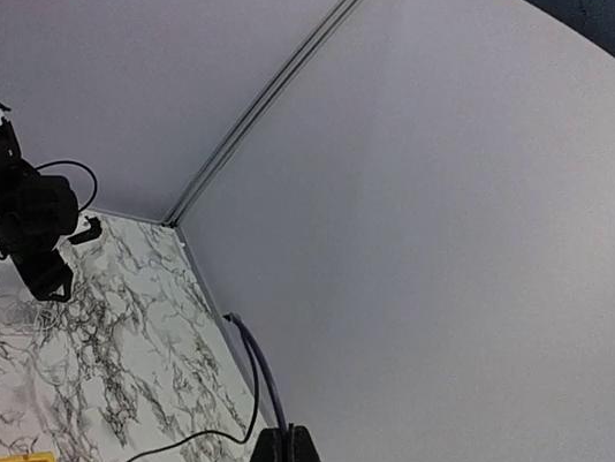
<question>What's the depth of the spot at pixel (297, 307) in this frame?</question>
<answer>~31.1 inches.</answer>
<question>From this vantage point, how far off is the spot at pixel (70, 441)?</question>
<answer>~16.8 inches.</answer>
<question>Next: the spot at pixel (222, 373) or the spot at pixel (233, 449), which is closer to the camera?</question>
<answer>The spot at pixel (233, 449).</answer>
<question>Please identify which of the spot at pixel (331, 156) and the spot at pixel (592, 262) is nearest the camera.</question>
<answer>The spot at pixel (592, 262).</answer>
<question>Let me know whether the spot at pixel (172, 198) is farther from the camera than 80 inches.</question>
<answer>Nope.</answer>
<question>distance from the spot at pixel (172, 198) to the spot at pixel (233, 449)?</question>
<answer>~26.5 inches.</answer>
